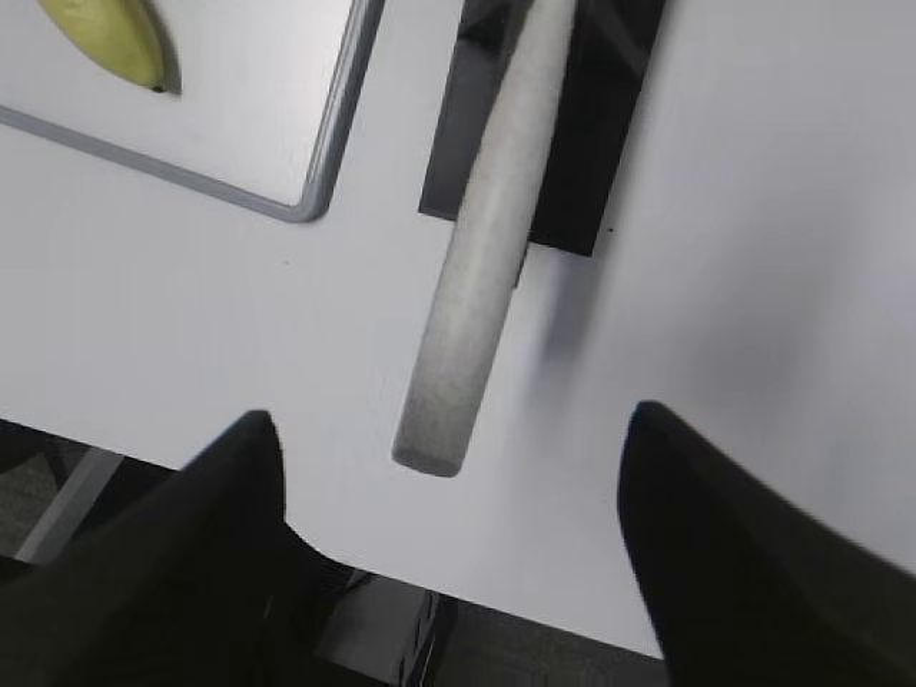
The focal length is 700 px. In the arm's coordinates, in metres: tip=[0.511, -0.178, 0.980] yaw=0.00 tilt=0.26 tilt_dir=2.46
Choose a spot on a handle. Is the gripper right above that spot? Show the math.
Handle: pixel (488, 246)
Going straight down, the gripper lands at: (492, 368)
Gap right in the image: about -0.001 m
Gap up in the image: about 0.030 m
Image right, in the arm's axes = (cos(yaw), sin(yaw)) = (cos(0.00), sin(0.00)) = (1.000, 0.000)
Image up, in the arm's axes = (-sin(yaw), cos(yaw)) = (0.000, 1.000)
Move = gap right * image right + gap up * image up = -0.001 * (1.000, 0.000) + 0.030 * (0.000, 1.000) = (-0.001, 0.030) m
New position = tip + move = (0.511, -0.178) + (-0.001, 0.030) = (0.510, -0.148) m
Distance to move = sqrt((-0.001)^2 + 0.030^2) = 0.030 m
Lined up (within 0.02 m)? 0.030 >= 0.02, so no
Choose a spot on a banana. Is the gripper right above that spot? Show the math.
Banana: pixel (112, 29)
Going straight down, the gripper lands at: (492, 368)
Gap right in the image: about -0.163 m
Gap up in the image: about 0.092 m
Image right, in the arm's axes = (cos(yaw), sin(yaw)) = (cos(0.00), sin(0.00)) = (1.000, 0.000)
Image up, in the arm's axes = (-sin(yaw), cos(yaw)) = (0.000, 1.000)
Move = gap right * image right + gap up * image up = -0.163 * (1.000, 0.000) + 0.092 * (0.000, 1.000) = (-0.163, 0.092) m
New position = tip + move = (0.511, -0.178) + (-0.163, 0.092) = (0.348, -0.086) m
Distance to move = sqrt((-0.163)^2 + 0.092^2) = 0.187 m
Lined up (within 0.02 m)? 0.187 >= 0.02, so no
